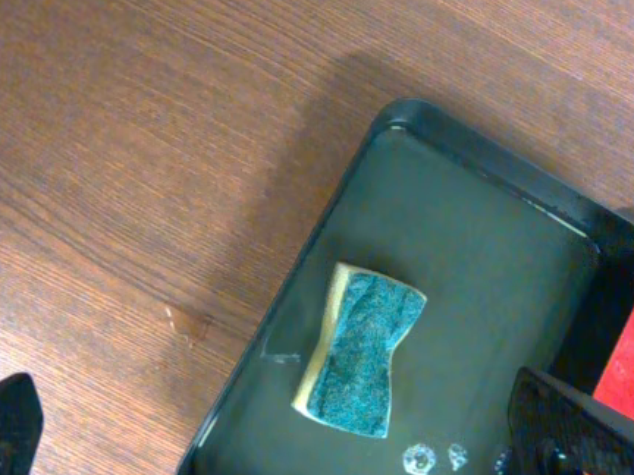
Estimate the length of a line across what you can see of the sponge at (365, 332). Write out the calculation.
Physical size ≈ 9.0 cm
Edges: (337, 427), (383, 275)
Size in the image = √((383 − 337)² + (427 − 275)²) = 159 px
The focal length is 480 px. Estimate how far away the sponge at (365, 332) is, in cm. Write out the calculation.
Depth = focal length × physical size / size in the image = 480 × 9.0 / 159 = 27.2 cm
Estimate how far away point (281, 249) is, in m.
0.308
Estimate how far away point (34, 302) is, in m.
0.294
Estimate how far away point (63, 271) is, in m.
0.297
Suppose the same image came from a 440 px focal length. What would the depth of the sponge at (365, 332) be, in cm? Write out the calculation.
Depth = focal length × physical size / size in the image = 440 × 9.0 / 159 = 24.9 cm
